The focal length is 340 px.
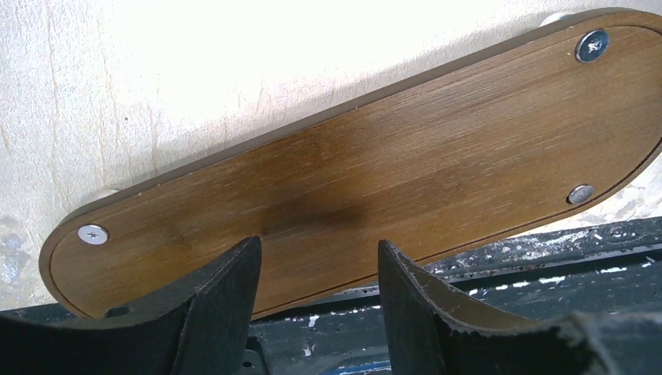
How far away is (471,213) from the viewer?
0.169 m

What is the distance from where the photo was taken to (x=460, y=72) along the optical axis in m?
0.131

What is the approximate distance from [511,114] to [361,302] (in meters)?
0.149

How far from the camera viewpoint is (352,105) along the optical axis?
137 mm

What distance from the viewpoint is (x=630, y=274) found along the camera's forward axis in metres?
0.240

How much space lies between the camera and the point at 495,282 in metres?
0.231

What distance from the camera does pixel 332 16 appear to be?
5.57 inches

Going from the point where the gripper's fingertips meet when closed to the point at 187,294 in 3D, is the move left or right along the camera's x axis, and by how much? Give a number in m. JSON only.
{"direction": "left", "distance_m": 0.029}

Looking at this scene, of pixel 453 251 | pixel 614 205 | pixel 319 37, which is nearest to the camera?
pixel 319 37

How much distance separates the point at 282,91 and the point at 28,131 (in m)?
0.115

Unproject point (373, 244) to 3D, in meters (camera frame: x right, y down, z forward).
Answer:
(0.020, 0.029, 0.174)

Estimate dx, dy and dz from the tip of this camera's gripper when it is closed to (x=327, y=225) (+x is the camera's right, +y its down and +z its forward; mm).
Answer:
(3, -7, 16)

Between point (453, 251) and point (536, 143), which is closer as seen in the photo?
point (536, 143)

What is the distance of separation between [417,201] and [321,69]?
76mm

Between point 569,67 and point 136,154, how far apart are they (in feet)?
0.638

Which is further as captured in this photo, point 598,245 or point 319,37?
point 598,245

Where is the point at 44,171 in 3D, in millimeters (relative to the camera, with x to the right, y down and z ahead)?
(-139, -8, 159)

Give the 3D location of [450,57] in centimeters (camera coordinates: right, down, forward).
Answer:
(5.3, -6.1, 15.5)

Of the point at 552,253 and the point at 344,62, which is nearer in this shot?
the point at 344,62

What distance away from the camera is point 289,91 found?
154 mm

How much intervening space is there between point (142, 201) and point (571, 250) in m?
0.264

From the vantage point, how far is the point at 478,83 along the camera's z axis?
0.440ft

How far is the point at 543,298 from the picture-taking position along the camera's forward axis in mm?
241

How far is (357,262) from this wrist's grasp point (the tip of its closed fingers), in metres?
0.041

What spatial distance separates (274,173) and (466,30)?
10.7 cm

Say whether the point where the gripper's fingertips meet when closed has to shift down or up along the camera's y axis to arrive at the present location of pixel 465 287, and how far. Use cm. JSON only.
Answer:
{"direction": "down", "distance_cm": 4.3}

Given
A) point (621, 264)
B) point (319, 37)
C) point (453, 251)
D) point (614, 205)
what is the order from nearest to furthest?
point (319, 37), point (453, 251), point (614, 205), point (621, 264)
